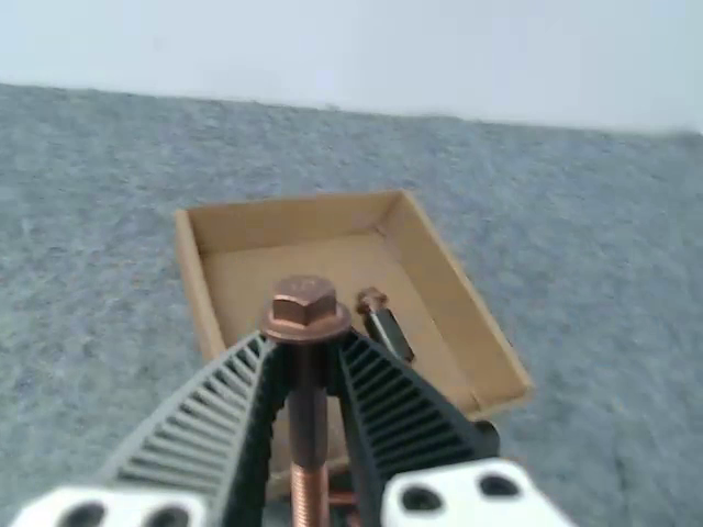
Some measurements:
From the viewpoint of this photo, the spot at <147, 503> is seven centimetres away.
Measured in 3D, the distance from the long copper-coloured metal bolt at <304, 314> to the spot at <2, 104> is thirty centimetres.
From the camera's viewpoint, the closer of the spot at <561, 79> and the long copper-coloured metal bolt at <304, 314> is the long copper-coloured metal bolt at <304, 314>.
